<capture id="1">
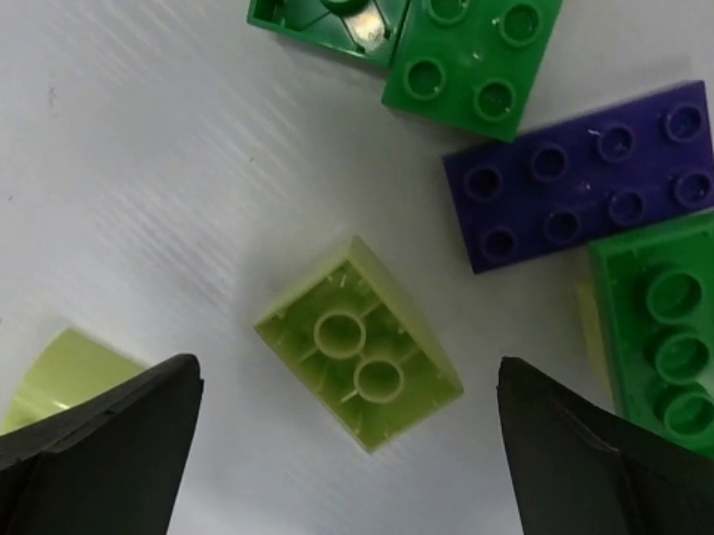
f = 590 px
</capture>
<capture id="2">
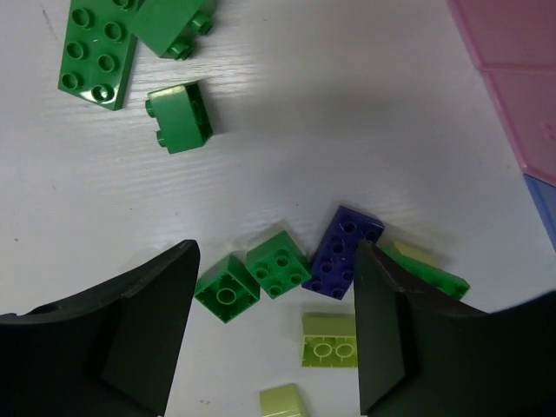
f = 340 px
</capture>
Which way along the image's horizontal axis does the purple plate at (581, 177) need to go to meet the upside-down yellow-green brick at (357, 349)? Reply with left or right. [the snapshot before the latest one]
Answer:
Left
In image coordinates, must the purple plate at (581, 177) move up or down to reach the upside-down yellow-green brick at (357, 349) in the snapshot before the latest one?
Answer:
Down
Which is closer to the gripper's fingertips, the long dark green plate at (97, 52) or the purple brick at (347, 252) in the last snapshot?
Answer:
The purple brick
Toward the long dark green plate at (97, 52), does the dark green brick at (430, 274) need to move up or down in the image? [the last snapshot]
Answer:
Up
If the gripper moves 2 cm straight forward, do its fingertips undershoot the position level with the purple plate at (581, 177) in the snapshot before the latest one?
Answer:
Yes
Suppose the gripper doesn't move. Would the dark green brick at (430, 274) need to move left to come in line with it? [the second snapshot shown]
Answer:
Yes
